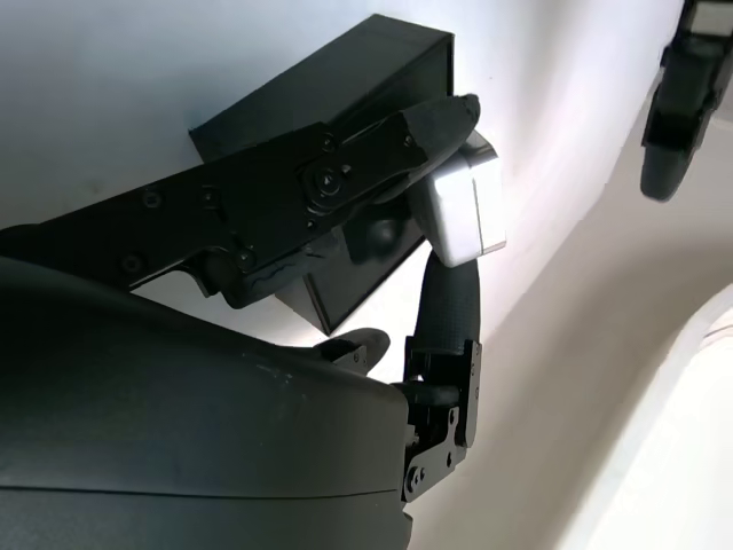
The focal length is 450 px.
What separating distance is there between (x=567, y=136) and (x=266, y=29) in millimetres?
353

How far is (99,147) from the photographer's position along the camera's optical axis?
10.9 centimetres

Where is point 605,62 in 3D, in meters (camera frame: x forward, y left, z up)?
(0.390, -0.200, 0.187)

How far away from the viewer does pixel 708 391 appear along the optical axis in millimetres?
586

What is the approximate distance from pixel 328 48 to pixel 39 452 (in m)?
0.139

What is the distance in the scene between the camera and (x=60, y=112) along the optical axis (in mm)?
100

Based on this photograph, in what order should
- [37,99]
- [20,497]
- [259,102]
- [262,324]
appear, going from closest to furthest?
[20,497], [37,99], [259,102], [262,324]

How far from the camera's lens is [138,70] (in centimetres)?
10.8

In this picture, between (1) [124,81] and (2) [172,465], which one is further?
(1) [124,81]

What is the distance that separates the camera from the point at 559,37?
29.4 centimetres

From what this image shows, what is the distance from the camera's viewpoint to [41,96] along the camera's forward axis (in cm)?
9.6

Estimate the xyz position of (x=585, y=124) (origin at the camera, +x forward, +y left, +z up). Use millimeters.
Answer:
(435, -204, 148)

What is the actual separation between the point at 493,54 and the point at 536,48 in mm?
57

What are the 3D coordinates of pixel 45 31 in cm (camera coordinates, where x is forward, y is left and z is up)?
(9.2, 6.8, 5.0)

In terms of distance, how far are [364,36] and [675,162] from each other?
0.549 ft

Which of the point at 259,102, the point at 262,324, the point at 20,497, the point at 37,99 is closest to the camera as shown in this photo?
the point at 20,497

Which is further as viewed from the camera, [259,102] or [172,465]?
[259,102]

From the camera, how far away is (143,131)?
0.380ft

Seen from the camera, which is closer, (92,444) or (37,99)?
(92,444)

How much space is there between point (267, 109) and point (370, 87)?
0.099 feet

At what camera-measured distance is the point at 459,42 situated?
210 millimetres

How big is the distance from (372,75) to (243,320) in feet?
0.346

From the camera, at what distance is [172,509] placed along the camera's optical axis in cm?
5.7
